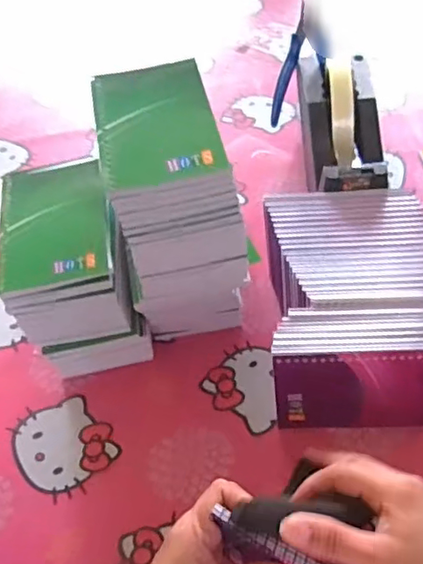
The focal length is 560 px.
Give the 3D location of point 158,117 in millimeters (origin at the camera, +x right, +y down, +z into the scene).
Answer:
(-32, -107, 413)

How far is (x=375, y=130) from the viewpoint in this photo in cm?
54.6

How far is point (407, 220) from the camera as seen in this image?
465 mm

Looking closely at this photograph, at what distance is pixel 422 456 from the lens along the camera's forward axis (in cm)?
40.1

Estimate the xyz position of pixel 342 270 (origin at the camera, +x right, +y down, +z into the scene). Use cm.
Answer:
(10.7, -0.8, 44.4)

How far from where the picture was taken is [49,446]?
0.47m

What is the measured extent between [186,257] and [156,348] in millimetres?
127

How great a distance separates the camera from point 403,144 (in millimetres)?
639

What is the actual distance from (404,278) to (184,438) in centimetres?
22.0

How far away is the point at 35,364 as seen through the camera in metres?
0.52

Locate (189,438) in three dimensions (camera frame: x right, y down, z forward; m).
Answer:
(-0.017, 0.129, 0.448)

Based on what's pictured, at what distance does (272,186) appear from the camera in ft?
2.04

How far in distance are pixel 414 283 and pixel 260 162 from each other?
0.28 meters

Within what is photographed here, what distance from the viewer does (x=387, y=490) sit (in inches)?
11.61

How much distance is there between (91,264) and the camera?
0.43 metres
